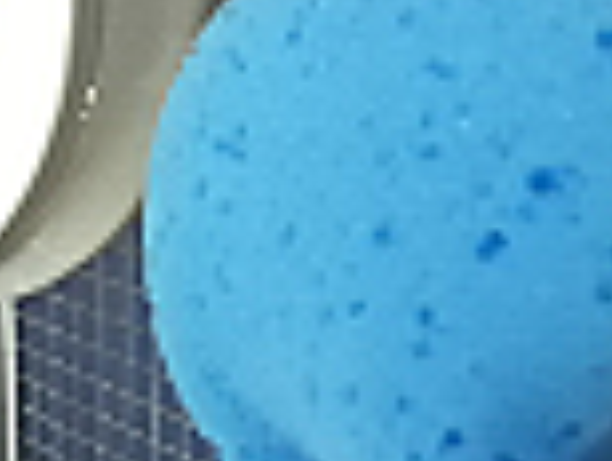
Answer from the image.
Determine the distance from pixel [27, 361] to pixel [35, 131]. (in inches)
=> 36.7
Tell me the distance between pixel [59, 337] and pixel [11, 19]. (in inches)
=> 33.9
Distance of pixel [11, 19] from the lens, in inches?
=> 10.8
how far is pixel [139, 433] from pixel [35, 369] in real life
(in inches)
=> 9.4
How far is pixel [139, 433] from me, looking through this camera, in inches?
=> 38.8
